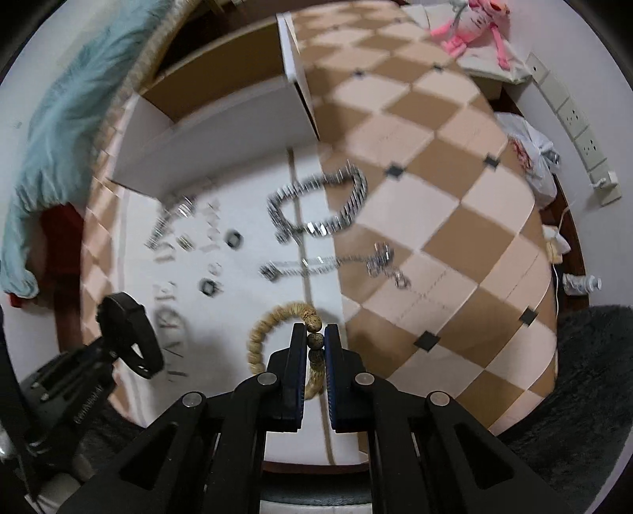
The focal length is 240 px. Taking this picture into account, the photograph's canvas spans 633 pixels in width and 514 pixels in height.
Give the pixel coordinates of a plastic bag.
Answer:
[530,150]

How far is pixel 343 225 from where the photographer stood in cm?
16.4

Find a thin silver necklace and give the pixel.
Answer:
[336,265]

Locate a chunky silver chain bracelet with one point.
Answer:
(316, 206)

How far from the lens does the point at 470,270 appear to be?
0.458 ft

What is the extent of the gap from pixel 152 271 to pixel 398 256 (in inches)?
8.73

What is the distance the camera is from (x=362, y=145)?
0.550 feet

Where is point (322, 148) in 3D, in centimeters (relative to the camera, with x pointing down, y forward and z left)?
(-9.5, 17.5, -0.6)

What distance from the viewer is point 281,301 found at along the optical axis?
16.9 cm

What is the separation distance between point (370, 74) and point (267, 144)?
12.5 centimetres

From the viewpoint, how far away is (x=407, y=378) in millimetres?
143

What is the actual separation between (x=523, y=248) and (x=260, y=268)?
0.650ft

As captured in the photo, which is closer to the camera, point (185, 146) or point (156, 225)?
point (185, 146)

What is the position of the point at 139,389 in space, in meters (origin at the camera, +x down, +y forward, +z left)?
(0.138, 0.199, 0.200)

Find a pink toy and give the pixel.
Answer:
(474, 28)

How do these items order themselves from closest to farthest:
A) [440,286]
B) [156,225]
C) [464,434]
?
[464,434], [440,286], [156,225]

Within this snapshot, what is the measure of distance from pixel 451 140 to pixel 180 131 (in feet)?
0.659

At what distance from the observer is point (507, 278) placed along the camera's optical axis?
0.430 ft

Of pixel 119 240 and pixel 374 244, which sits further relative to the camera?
pixel 119 240

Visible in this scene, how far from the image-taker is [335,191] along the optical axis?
0.169m

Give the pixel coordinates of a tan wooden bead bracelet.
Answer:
(269, 328)

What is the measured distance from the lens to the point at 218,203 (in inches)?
7.58
